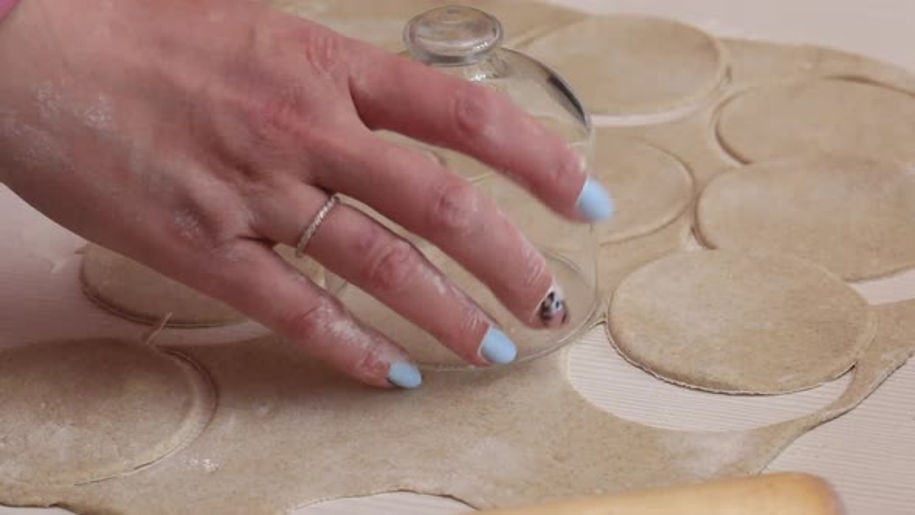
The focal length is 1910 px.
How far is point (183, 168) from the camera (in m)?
0.543
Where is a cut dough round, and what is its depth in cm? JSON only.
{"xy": [738, 321], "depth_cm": 58.7}
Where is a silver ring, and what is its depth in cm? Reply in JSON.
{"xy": [315, 225], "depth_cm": 54.0}
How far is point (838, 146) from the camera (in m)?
0.679
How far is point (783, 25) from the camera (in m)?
0.775
